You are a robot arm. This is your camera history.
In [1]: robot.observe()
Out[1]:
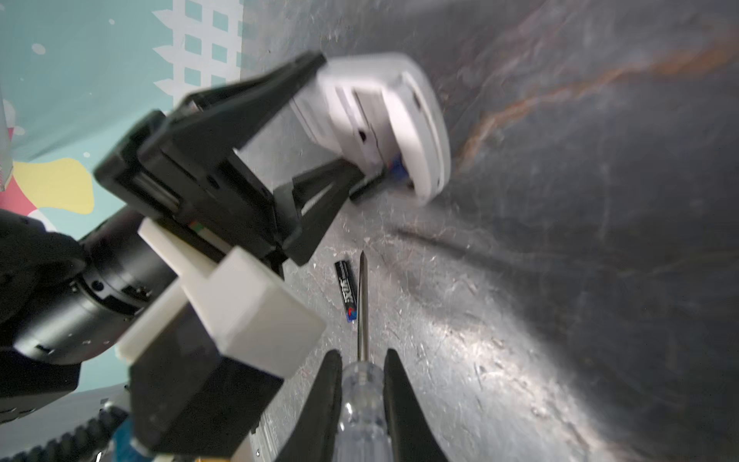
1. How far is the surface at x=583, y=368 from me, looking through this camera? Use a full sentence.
The surface at x=583, y=368 has a depth from the camera of 3.3 inches.
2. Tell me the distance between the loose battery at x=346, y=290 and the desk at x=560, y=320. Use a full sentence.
The direct distance between the loose battery at x=346, y=290 and the desk at x=560, y=320 works out to 5.1 inches.
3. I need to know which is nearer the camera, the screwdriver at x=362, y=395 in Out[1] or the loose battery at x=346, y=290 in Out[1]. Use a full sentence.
Looking at the screwdriver at x=362, y=395 in Out[1] and the loose battery at x=346, y=290 in Out[1], what sits nearer the lens is the screwdriver.
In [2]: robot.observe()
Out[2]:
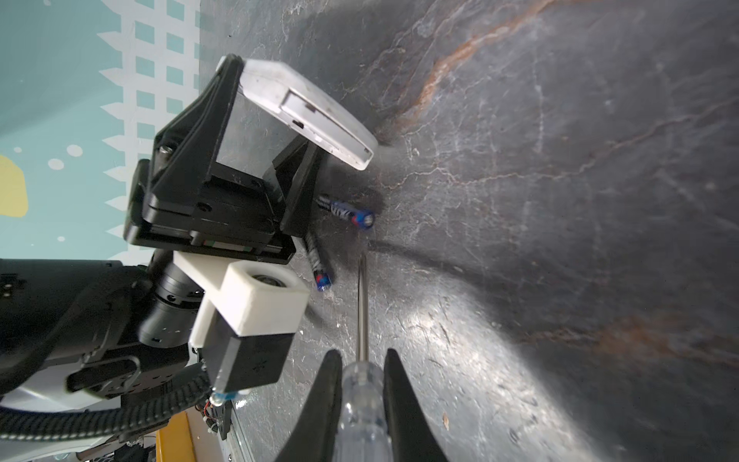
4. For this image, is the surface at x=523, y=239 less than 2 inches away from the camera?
no
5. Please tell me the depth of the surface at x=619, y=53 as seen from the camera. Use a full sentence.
Judging by eye, the surface at x=619, y=53 is 2.9 inches from the camera.
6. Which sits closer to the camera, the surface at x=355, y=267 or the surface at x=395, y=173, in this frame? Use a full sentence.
Out of the surface at x=355, y=267 and the surface at x=395, y=173, closest to the camera is the surface at x=395, y=173.
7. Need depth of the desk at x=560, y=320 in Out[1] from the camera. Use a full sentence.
The z-distance from the camera to the desk at x=560, y=320 in Out[1] is 3.5 inches.
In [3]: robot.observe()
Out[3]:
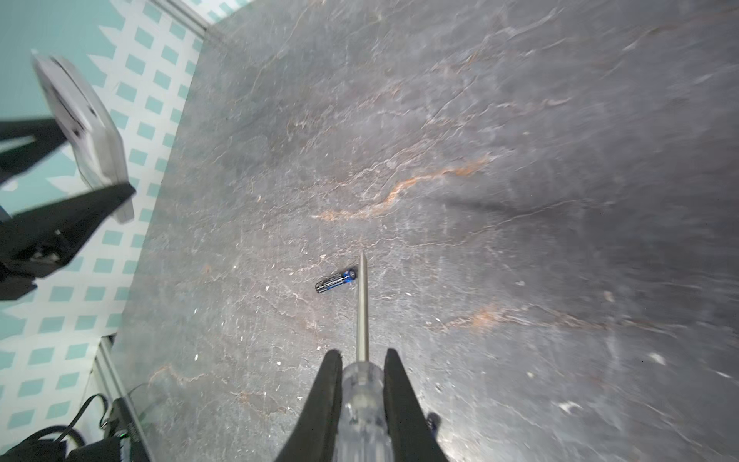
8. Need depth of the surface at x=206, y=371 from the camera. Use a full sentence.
Along the camera's viewing axis, the surface at x=206, y=371 is 13.2 inches out.
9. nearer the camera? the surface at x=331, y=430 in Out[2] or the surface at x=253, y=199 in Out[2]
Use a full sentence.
Between the surface at x=253, y=199 in Out[2] and the surface at x=331, y=430 in Out[2], the nearer to the camera turns out to be the surface at x=331, y=430 in Out[2].
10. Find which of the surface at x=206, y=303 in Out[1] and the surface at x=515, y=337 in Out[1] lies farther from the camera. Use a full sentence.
Ranking the surface at x=206, y=303 in Out[1] and the surface at x=515, y=337 in Out[1] by depth, the farther comes out as the surface at x=515, y=337 in Out[1].
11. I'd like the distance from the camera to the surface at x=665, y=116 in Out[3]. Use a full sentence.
The surface at x=665, y=116 in Out[3] is at a depth of 5.5 inches.
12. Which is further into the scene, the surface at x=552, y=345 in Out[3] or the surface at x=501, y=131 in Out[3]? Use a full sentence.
Checking the surface at x=552, y=345 in Out[3] against the surface at x=501, y=131 in Out[3], the farther from the camera turns out to be the surface at x=501, y=131 in Out[3].
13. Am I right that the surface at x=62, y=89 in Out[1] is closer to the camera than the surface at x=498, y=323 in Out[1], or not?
no
